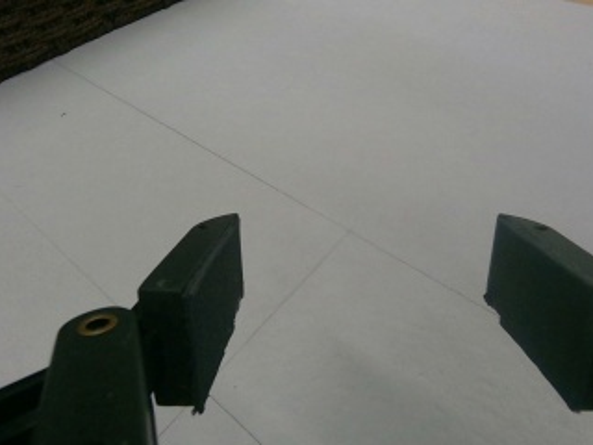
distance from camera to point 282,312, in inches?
~6.6 in
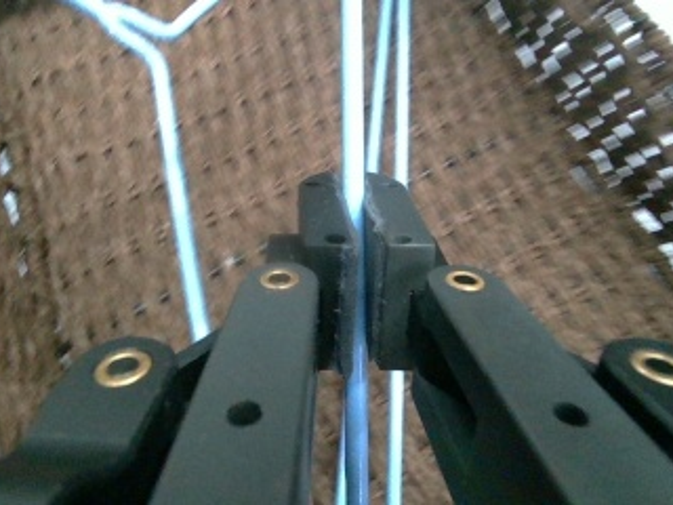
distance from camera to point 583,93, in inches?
~8.3 in
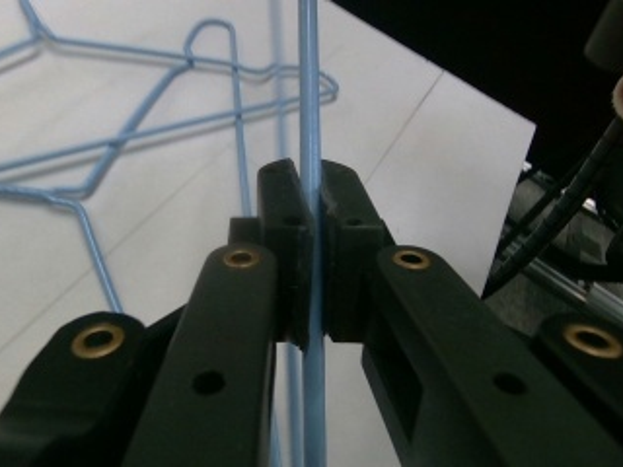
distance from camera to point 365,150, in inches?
~13.1 in
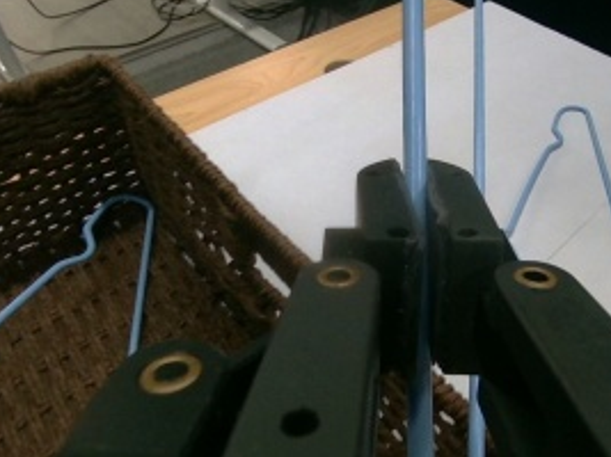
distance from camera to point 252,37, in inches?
~73.8 in
